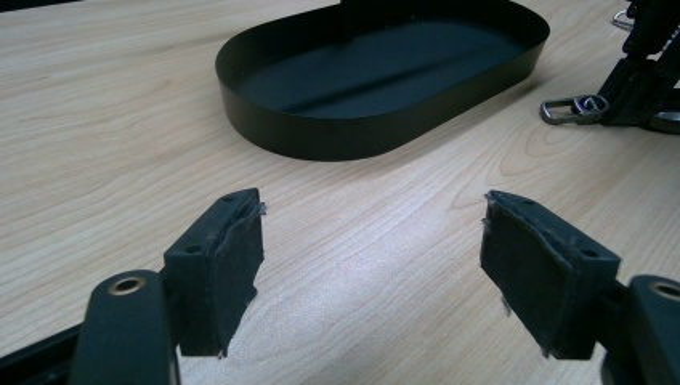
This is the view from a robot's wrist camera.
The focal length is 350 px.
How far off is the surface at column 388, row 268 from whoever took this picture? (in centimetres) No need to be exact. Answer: ~16 cm
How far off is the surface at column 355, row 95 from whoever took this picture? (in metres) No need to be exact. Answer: ~0.26 m
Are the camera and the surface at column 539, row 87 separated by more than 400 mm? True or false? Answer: false
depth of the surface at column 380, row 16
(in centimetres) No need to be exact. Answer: ~35 cm
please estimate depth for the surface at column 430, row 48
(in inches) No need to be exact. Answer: ~13 in
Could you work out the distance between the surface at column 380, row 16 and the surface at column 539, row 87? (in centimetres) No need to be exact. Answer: ~17 cm
